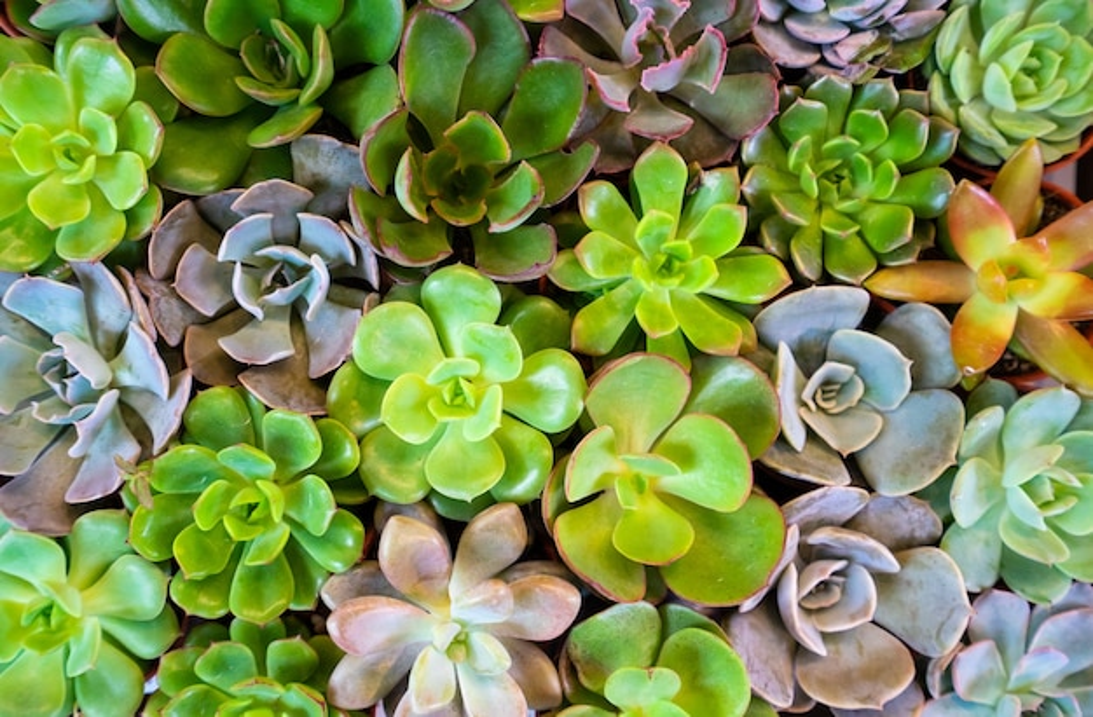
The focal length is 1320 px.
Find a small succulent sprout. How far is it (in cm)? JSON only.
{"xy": [454, 398], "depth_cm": 44.0}
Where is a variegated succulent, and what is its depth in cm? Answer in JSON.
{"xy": [259, 290], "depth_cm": 44.4}
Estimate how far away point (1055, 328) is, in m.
0.47
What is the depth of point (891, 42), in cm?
49.9
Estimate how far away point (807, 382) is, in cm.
46.6
